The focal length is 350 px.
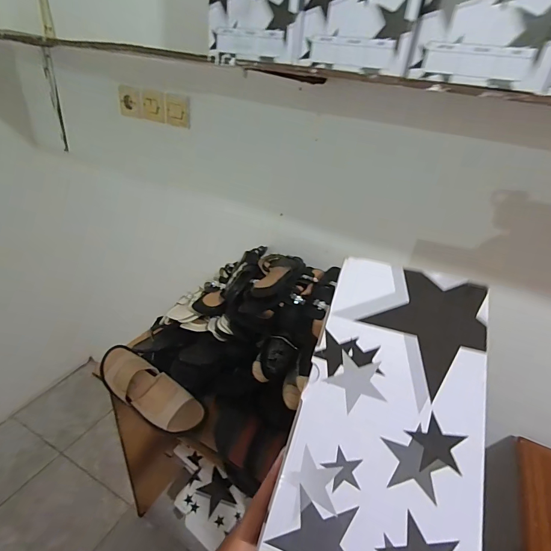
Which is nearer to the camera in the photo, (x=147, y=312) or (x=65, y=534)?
(x=65, y=534)

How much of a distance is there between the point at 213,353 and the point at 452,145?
70.5 centimetres

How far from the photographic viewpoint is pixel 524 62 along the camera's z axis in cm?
38.2

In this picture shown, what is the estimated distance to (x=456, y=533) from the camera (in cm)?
24.8

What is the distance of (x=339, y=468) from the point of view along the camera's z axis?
27.7cm

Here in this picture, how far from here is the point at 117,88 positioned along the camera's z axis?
1.00m

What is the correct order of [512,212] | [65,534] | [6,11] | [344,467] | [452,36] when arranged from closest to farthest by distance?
[344,467] < [452,36] < [512,212] < [6,11] < [65,534]

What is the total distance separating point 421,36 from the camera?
16.35 inches

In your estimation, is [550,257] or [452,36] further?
[550,257]

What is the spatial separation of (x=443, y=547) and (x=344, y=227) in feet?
2.28

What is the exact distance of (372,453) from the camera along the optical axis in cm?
28.1

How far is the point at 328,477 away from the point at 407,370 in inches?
4.47

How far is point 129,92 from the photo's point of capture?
99.6 centimetres

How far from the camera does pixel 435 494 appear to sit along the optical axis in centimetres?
26.2

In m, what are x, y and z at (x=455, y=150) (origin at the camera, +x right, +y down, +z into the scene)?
(0.359, -0.250, 0.705)

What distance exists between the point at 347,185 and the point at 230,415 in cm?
63.2

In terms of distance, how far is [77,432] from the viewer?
1.46 m

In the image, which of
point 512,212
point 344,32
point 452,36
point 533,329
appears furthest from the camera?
point 533,329

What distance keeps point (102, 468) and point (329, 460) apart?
1.38m

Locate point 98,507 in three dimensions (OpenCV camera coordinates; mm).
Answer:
(-618, 808, 1235)

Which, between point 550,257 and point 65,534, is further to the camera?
point 65,534

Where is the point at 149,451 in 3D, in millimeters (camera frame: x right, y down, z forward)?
(-409, 571, 1150)

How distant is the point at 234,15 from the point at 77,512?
4.957 feet
